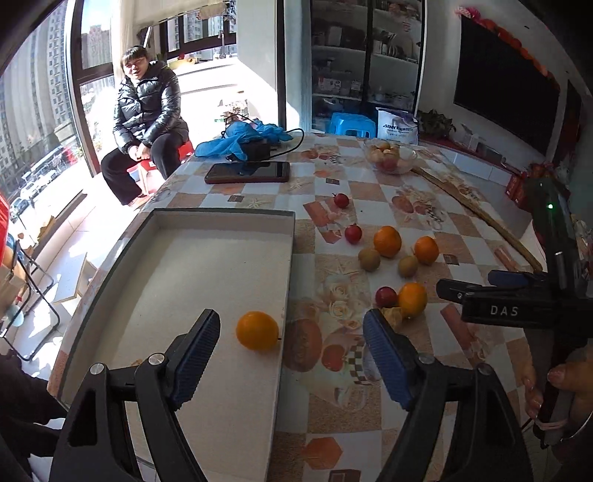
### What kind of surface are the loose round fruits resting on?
A table with a patterned, checkered covering

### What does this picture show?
A gripper is held over a table with a shallow tray and scattered fruit, while a person in a shiny black jacket sits by the window.

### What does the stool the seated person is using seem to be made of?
Red plastic

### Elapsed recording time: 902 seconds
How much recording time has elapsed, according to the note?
The elapsed recording time is 902 seconds.

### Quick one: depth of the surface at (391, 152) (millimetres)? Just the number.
408

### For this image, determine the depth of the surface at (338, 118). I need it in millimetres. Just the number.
1326

